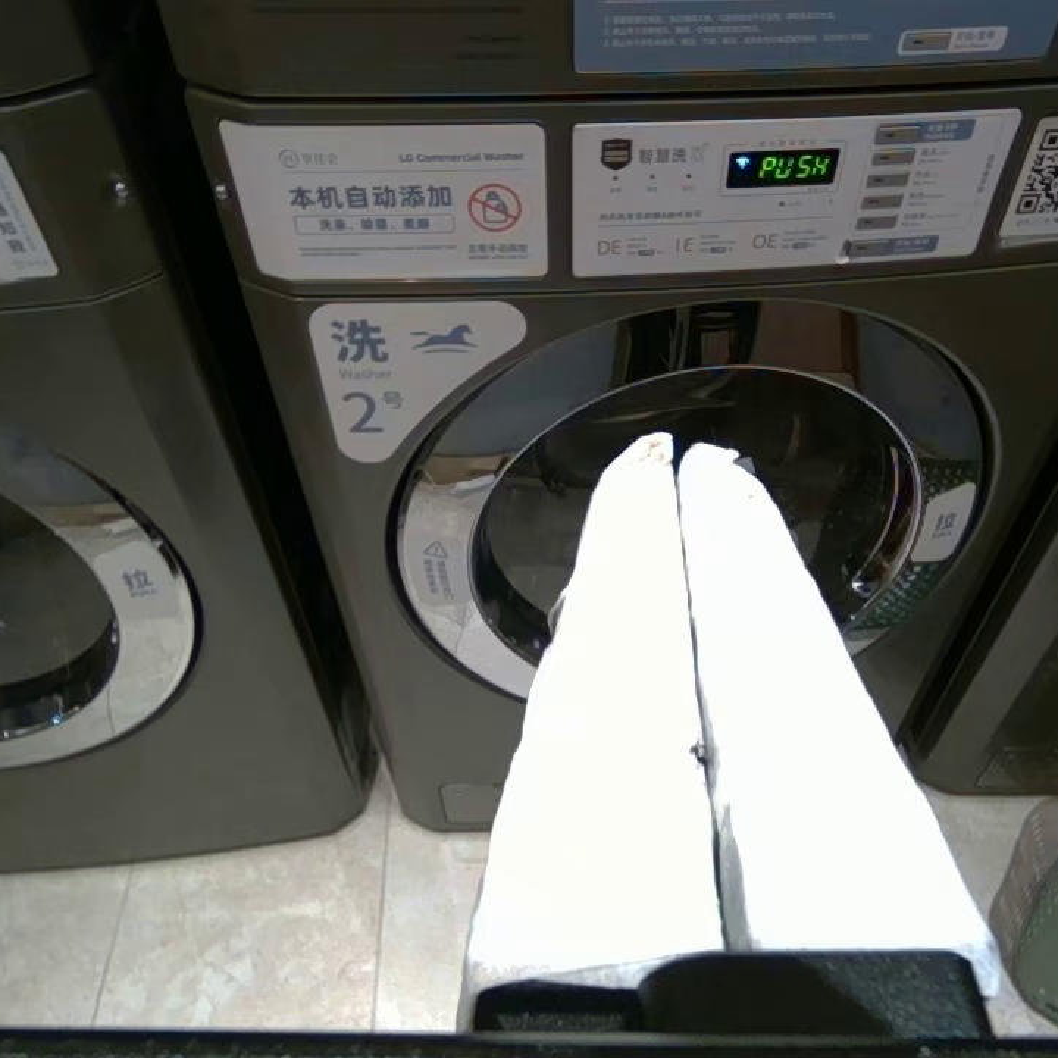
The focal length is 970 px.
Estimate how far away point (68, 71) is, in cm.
54.8
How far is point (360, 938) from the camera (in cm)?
121.1
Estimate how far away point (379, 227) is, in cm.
61.0
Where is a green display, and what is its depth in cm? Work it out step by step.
Position in the image: (758, 166)
Opposite edges: (727, 170), (836, 166)
Span in pixels = sqrt((836 - 727)**2 + (170 - 166)**2) = 109 px
True span ~ 6.9 cm
Distance = focal length * true span / span in pixels = 970 * 6.9 / 109 = 61.4 cm
